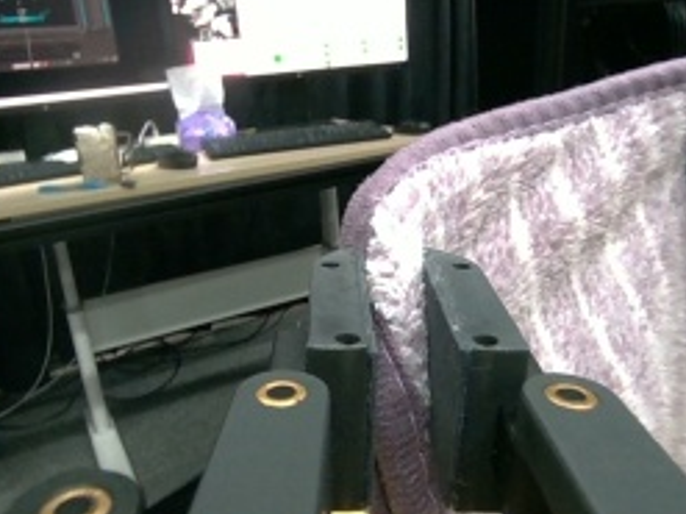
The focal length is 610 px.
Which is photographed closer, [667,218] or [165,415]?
[667,218]

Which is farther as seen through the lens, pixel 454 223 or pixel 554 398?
pixel 454 223

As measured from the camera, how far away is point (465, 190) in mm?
120

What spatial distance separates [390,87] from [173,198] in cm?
143.4

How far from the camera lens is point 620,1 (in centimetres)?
126.5

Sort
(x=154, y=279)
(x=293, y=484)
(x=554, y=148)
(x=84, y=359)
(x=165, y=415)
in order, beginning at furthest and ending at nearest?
1. (x=154, y=279)
2. (x=165, y=415)
3. (x=84, y=359)
4. (x=554, y=148)
5. (x=293, y=484)

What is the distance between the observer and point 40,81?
4.349 feet

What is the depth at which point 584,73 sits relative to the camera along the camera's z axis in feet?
4.528

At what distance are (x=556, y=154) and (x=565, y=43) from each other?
133.6 cm

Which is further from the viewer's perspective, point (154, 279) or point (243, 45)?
point (154, 279)

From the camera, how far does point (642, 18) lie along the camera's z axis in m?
1.278

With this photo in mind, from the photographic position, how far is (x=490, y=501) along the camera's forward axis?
3.10 inches

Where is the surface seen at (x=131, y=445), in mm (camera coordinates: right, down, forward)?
(-555, 496, 1560)

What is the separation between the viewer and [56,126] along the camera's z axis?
1.419 meters

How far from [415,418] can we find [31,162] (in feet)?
4.592

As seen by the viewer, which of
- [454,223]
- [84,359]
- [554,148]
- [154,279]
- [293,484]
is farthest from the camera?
[154,279]

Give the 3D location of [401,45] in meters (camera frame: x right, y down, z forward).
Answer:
(0.161, -0.586, 1.688)

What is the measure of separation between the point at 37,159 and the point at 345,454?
4.986ft

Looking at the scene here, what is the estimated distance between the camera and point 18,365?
177.6 centimetres

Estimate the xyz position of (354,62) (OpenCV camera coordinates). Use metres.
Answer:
(0.029, -0.529, 1.652)

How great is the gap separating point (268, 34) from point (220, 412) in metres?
1.027

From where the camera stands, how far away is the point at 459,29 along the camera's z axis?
231.5 centimetres

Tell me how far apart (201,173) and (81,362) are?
0.651 m
